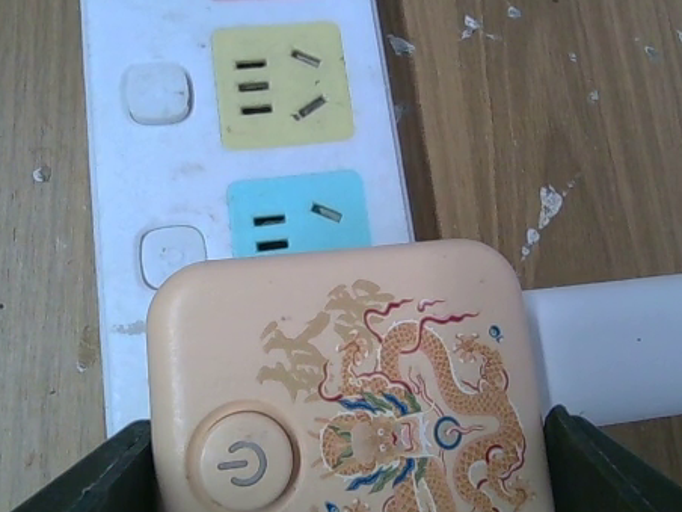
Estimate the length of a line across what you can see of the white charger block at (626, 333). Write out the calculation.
Physical span ~ 2.5 cm
Opposite edges: (620, 281), (637, 420)
Span in pixels = sqrt((637 - 620)**2 + (420 - 281)**2) = 140 px
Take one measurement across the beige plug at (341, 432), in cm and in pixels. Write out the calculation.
Physical span ~ 5.4 cm
Opposite edges: (153, 443), (541, 422)
Span in pixels = sqrt((541 - 153)**2 + (443 - 422)**2) = 389 px
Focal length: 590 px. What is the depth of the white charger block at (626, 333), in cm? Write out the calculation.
Depth = focal length * physical span / span in pixels = 590 * 2.5 / 140 = 10.5 cm
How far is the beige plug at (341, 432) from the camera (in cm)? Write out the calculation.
Depth = focal length * physical span / span in pixels = 590 * 5.4 / 389 = 8.2 cm
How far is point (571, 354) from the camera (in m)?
0.104
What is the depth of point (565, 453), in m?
0.082
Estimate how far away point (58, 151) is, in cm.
17.2
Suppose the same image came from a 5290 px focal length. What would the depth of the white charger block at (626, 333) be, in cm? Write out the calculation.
Depth = focal length * physical span / span in pixels = 5290 * 2.5 / 140 = 94.5 cm
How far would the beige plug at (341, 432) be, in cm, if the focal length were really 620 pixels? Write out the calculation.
Depth = focal length * physical span / span in pixels = 620 * 5.4 / 389 = 8.6 cm
